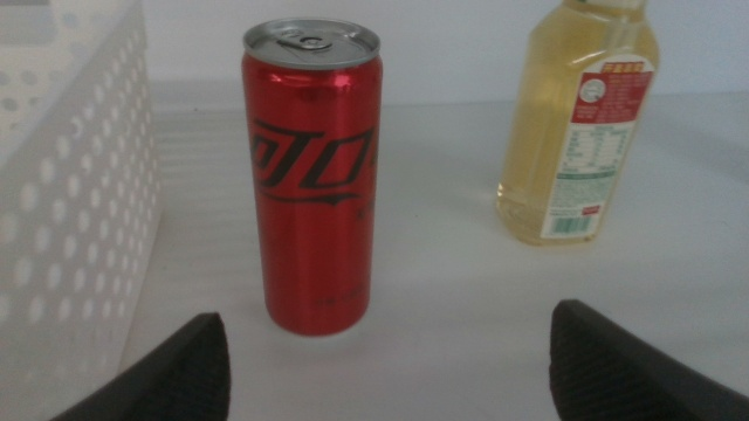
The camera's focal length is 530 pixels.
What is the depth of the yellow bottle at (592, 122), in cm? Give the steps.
Real size ≈ 6.6 cm
Edge pixels: (517, 107), (635, 132)
Size in pixels = √((635 − 517)² + (132 − 107)²) = 121 px
Distance from the camera = focal length × real size / size in pixels = 530 × 6.6 / 121 = 28.9 cm
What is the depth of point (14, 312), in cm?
14.5
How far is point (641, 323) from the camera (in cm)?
30.0
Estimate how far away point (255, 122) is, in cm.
21.0
